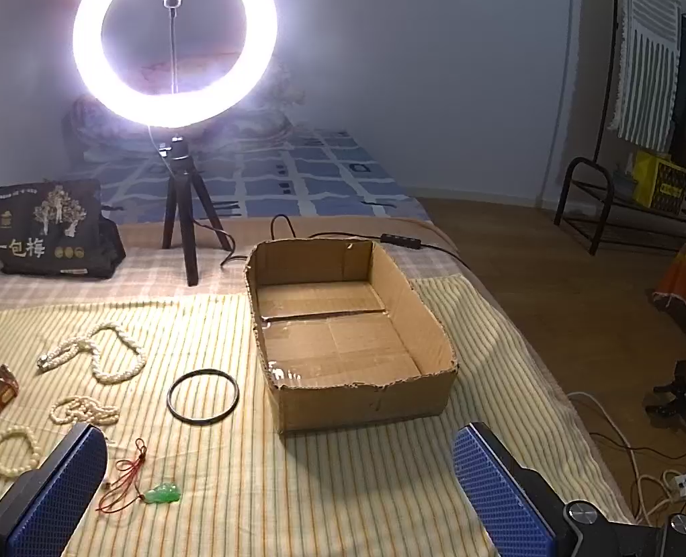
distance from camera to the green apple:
No green apple in view
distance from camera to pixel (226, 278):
558mm
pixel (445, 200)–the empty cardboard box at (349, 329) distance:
1666mm
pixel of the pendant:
(162, 494)
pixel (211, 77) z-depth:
468mm
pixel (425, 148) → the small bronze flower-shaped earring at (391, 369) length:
No small bronze flower-shaped earring visible
